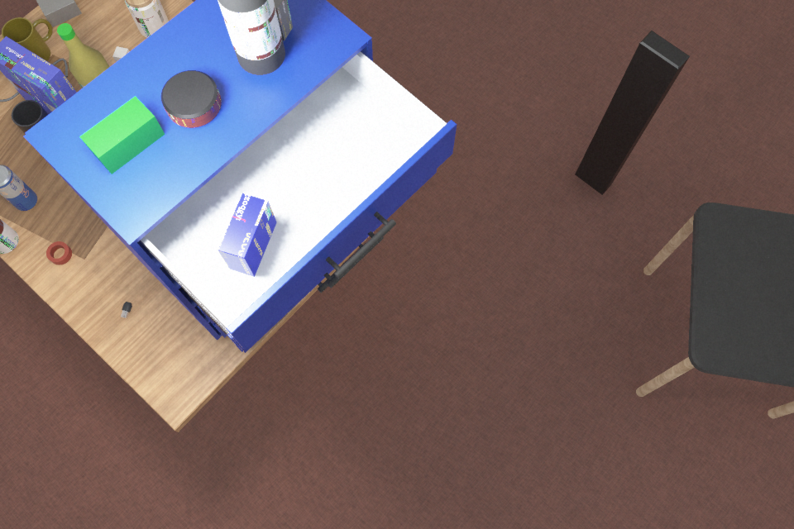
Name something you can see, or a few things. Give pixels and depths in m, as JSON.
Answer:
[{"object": "box", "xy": [34, 76], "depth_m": 1.598}]

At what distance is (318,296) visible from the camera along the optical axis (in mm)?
2307

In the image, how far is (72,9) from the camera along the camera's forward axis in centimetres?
188.0

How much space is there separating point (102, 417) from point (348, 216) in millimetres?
1416

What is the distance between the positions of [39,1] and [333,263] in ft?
4.101

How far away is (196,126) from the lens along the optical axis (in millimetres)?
1149

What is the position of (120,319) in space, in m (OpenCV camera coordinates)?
(-0.599, 0.119, 1.638)

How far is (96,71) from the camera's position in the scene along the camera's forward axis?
1.627m

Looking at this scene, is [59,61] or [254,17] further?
[59,61]

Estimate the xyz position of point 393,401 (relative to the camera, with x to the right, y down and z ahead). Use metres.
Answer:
(-0.011, 0.398, 2.199)

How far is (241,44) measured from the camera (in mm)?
1118

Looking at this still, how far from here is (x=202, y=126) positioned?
45.51 inches

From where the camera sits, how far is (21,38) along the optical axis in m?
1.841

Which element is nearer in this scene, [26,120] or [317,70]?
[317,70]

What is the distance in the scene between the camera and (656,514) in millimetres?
2093

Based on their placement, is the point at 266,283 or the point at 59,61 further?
the point at 59,61

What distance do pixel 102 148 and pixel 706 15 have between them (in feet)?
7.531

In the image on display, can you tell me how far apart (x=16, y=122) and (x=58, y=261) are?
336mm
